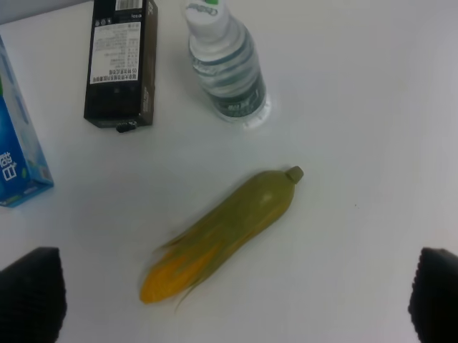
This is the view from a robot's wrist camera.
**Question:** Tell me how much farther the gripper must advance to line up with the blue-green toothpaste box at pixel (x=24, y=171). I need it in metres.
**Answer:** 0.331

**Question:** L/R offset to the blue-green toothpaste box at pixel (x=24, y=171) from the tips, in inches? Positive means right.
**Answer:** -8.2

